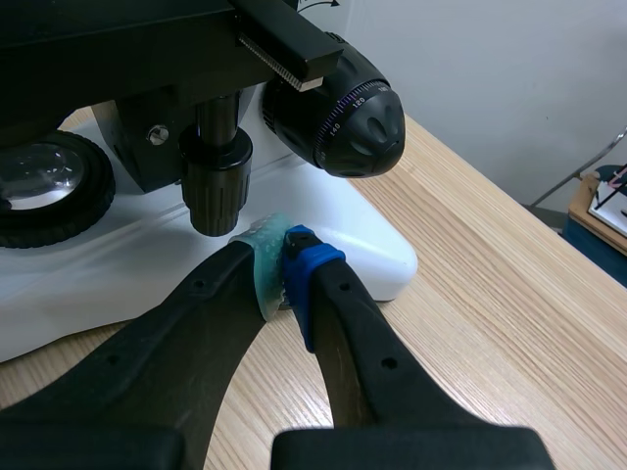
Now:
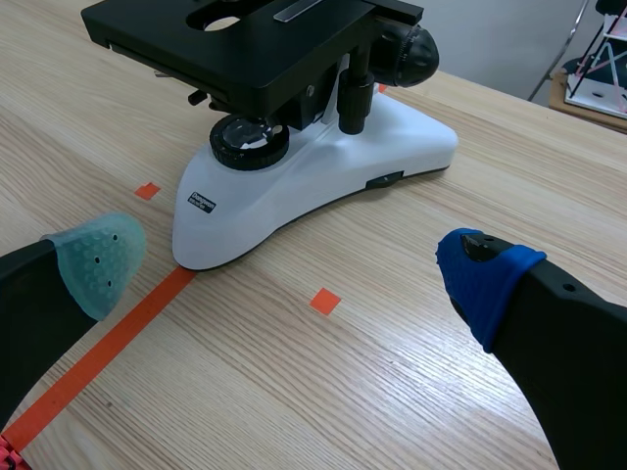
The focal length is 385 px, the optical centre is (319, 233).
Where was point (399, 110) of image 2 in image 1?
[336, 194]
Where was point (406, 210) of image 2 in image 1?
[296, 354]
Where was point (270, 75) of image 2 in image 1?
out of view
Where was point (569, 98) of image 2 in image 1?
[594, 209]
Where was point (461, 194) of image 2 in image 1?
hidden
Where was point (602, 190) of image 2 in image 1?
[606, 403]
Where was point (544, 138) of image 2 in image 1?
[546, 287]
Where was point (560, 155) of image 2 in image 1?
[562, 322]
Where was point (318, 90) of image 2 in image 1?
[183, 138]
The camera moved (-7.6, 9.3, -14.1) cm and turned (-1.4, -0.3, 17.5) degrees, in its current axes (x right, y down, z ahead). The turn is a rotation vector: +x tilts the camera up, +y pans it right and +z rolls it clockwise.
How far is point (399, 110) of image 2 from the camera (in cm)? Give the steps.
Match in image 1: (336, 194)
Lens distortion: small
With the camera's turn undone = (336, 194) rotated by (1.4, 0.3, -17.5) degrees = (324, 181)
Shift in x = 324 - 399 = -75 px
Pixels from centre = 324 - 319 = 5 px
Depth = (focal length × move right - pixels from centre × move ahead) / shift = (385 × (-7.6) - 5 × (-14.1)) / (-75) = (-2926 - (-70.5)) / (-75) = -2855.5 / (-75) = 38.1 cm
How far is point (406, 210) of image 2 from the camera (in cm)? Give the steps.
Match in image 1: (296, 354)
Lens distortion: small
With the camera's turn undone = (296, 354) rotated by (1.4, 0.3, -17.5) degrees = (334, 345)
Shift in y = 345 - 210 = 135 px
Pixels from centre = 345 - 233 = 112 px
Depth = (focal length × move down - pixels from centre × move ahead) / shift = (385 × 9.3 - 112 × (-14.1)) / 135 = (3580.5 - (-1579.2)) / 135 = 5159.7 / 135 = 38.2 cm
